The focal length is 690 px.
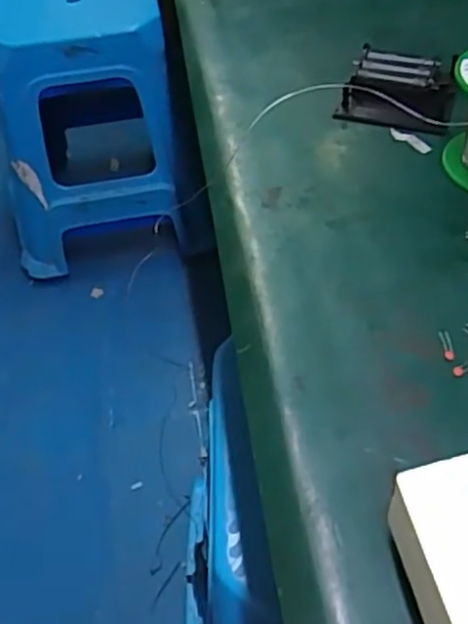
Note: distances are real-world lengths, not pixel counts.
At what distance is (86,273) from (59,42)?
47.2 centimetres

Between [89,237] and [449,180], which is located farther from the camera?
[89,237]

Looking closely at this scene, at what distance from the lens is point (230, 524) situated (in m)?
0.582

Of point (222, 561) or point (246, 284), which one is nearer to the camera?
point (246, 284)

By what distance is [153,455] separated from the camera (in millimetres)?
1173

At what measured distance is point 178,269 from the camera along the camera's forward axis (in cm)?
138.5

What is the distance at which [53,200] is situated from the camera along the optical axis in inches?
51.49

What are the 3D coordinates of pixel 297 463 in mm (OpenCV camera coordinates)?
(30, 69, 329)

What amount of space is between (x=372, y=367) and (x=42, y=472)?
3.137 ft

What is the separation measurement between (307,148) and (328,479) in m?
0.239

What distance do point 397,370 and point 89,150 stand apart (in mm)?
1461

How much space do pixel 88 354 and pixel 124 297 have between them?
13.8 centimetres

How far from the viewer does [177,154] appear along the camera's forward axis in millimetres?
1265

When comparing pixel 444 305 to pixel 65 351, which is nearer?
pixel 444 305

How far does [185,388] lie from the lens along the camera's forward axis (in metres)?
1.249

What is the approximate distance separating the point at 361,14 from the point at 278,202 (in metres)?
0.268

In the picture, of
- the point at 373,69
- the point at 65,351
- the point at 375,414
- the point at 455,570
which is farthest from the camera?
the point at 65,351

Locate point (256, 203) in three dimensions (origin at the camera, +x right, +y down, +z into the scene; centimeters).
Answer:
(1.5, -7.0, 44.1)

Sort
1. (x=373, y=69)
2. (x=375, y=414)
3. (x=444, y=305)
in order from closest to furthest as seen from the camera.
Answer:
(x=375, y=414) → (x=444, y=305) → (x=373, y=69)

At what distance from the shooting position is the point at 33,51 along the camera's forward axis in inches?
43.28

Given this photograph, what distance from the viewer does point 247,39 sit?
0.570 meters

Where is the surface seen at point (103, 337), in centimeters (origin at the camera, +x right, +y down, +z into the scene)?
(-25.0, 4.6, 135.8)

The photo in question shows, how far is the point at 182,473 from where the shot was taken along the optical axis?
1147 millimetres
